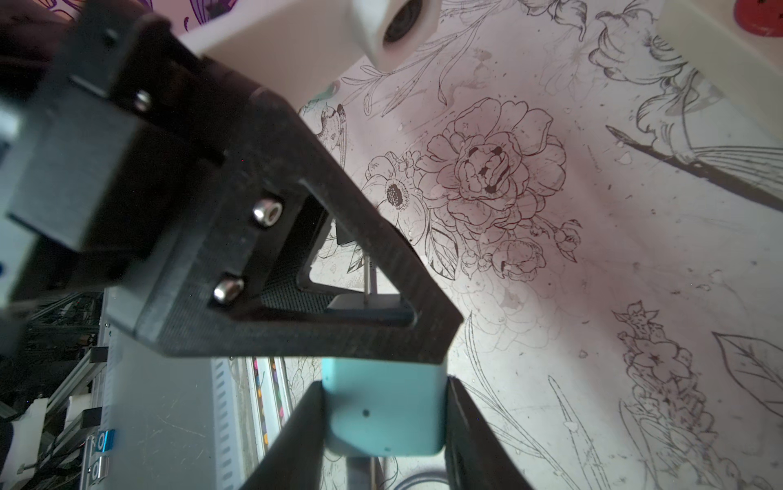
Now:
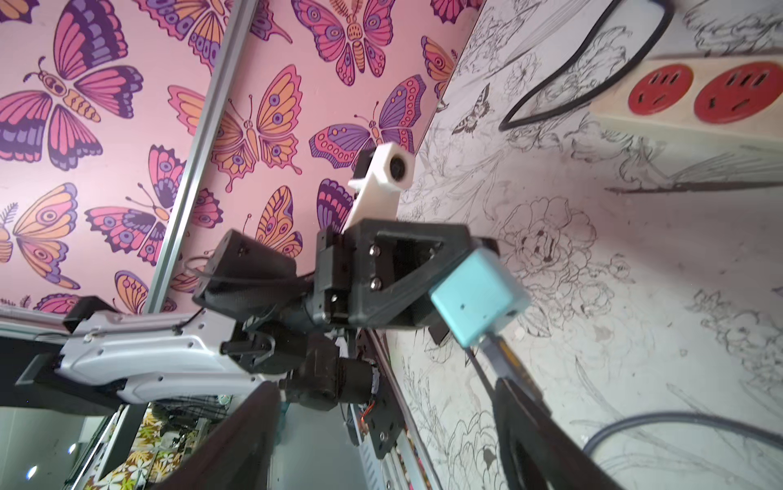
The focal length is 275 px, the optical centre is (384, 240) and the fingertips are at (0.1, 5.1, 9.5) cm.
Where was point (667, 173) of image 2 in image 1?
[695, 141]
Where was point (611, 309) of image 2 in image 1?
[533, 280]
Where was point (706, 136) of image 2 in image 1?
[778, 111]
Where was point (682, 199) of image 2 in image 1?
[690, 185]
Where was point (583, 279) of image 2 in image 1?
[520, 232]
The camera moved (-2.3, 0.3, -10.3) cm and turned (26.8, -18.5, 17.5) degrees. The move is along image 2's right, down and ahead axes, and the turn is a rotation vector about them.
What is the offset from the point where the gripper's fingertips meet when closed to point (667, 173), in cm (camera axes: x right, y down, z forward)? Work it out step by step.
In image 1: (695, 141)
Lens distortion: small
With the camera's turn undone = (695, 141) rotated by (-26.8, 18.5, -17.5) degrees = (863, 123)
Parallax in x = 863 - 667 = 196 px
Pixels from centre = 863 - 384 = 479 px
Depth = (focal length * move right - pixels from centre * move ahead) / parallax = (275 * (-2.3) - 479 * (-10.3)) / 196 = (-632.5 - (-4933.7)) / 196 = 4301.2 / 196 = 21.9 cm
Right of the camera: about 22.6 cm
Down from the camera: about -5.0 cm
From the fingertips = (right, down, depth) - fingertips = (22.6, -5.0, 21.9) - (0.1, 5.1, 9.5) = (22.5, -10.1, 12.4) cm
Would the fingertips close on that exact spot? no
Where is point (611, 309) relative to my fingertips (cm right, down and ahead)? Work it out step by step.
In image 1: (533, 280)
Lens distortion: small
With the camera's turn undone = (533, 280) rotated by (-26.8, 18.5, -17.5) degrees = (762, 375)
Parallax in x = 762 - 611 = 151 px
Pixels from centre = 762 - 384 = 378 px
Depth = (focal length * move right - pixels from centre * move ahead) / parallax = (275 * (-2.3) - 378 * (-10.3)) / 151 = (-632.5 - (-3893.4)) / 151 = 3260.9 / 151 = 21.6 cm
Right of the camera: about 17.9 cm
Down from the camera: about 5.1 cm
From the fingertips = (right, down, depth) - fingertips = (17.9, 5.1, 21.6) - (0.1, 5.1, 9.5) = (17.8, 0.0, 12.1) cm
Would the fingertips close on that exact spot? no
